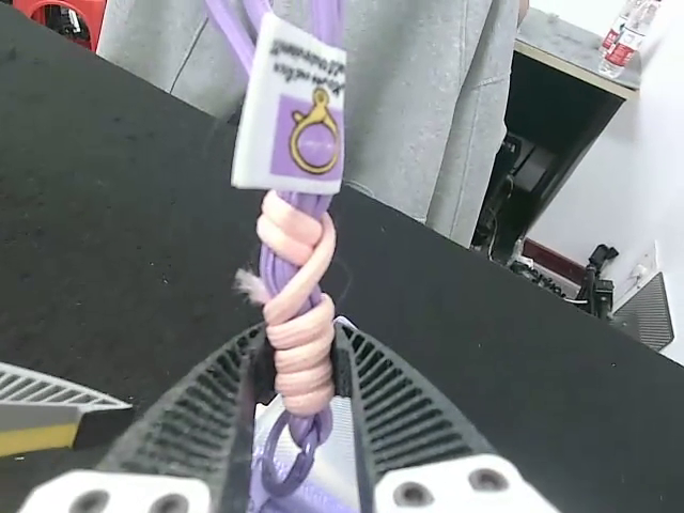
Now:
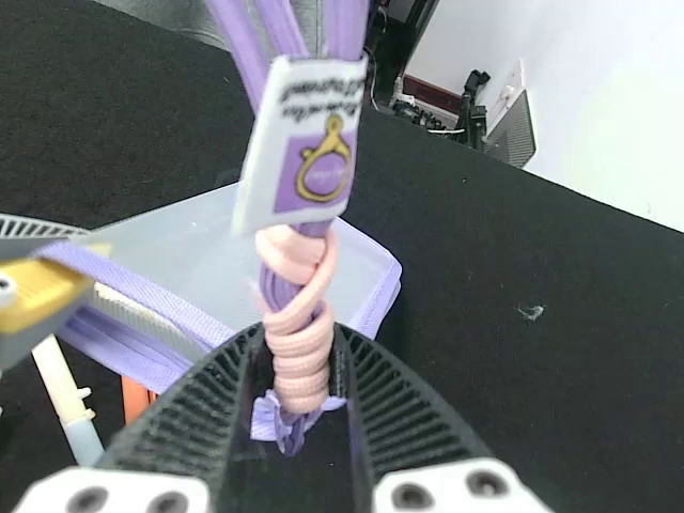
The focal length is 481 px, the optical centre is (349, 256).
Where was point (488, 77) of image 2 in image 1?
[617, 253]
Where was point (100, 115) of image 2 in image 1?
hidden
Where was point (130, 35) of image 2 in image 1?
hidden
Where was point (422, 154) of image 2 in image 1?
[575, 327]
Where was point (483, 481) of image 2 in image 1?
on the gripper
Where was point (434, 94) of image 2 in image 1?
[555, 261]
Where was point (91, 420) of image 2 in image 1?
out of view
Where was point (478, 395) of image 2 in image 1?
out of view
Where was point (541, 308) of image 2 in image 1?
out of view
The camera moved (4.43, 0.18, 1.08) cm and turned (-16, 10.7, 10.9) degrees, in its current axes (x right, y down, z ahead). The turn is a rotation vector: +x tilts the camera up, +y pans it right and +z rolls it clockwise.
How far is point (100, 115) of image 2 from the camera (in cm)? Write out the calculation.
In image 1: hidden, so can't triangulate
Estimated depth ≈ 35.5 cm
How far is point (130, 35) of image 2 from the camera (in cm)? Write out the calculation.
In image 1: hidden, so can't triangulate
Estimated depth ≈ 41.0 cm
